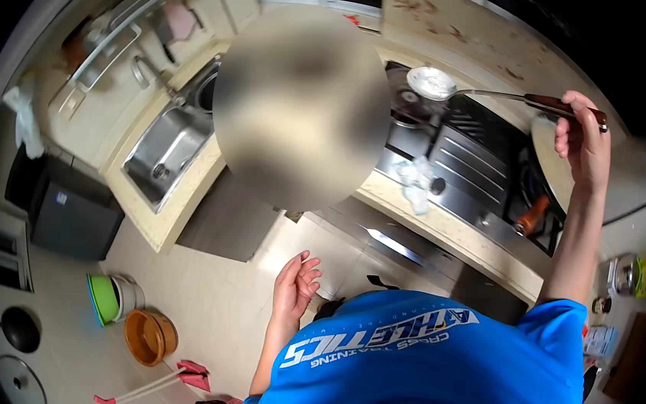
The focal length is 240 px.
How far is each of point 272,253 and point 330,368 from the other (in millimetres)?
1181

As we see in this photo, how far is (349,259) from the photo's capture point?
1.269 metres

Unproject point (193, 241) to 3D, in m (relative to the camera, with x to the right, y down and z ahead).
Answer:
(-0.447, 0.130, 0.714)

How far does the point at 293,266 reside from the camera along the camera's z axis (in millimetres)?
404

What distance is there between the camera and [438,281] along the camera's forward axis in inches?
47.38

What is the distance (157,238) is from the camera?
57.2 cm

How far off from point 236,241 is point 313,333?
0.879 meters

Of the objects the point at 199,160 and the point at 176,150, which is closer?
the point at 199,160

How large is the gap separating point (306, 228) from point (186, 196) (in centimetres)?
90.2

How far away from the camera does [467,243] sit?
496mm

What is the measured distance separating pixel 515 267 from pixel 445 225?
0.834ft

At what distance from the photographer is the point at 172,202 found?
597mm

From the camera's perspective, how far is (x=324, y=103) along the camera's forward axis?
66.8 centimetres

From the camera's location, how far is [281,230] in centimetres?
136.6

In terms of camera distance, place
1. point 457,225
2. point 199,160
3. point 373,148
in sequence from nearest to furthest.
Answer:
point 457,225 < point 199,160 < point 373,148

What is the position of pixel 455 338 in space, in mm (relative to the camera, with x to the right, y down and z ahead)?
(139, 139, 186)

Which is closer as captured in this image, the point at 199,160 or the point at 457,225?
the point at 457,225

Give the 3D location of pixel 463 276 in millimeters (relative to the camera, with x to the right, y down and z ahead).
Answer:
(780, 397, 1091)

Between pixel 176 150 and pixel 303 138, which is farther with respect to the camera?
pixel 176 150

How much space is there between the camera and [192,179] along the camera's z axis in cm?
61.6

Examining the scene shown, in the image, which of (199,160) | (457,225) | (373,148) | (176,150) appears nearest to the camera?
(457,225)

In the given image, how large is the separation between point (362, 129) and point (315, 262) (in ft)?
1.465

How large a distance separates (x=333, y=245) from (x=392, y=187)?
2.923ft
